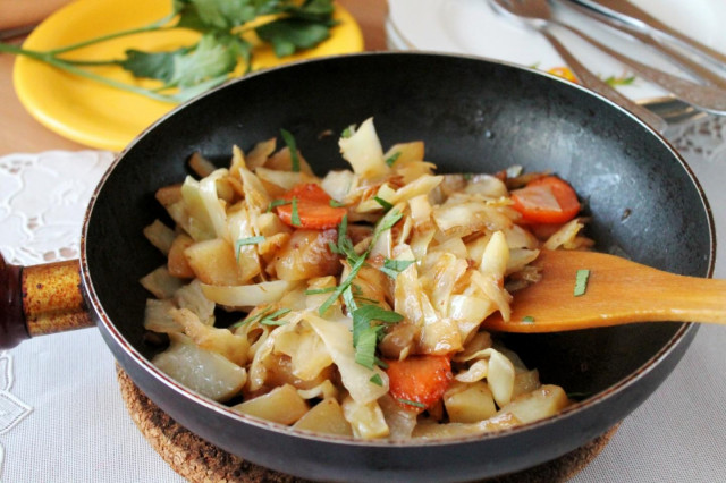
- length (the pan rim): 21.8 cm
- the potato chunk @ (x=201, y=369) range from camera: 44.0 cm
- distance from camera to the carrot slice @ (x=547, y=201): 51.0 cm
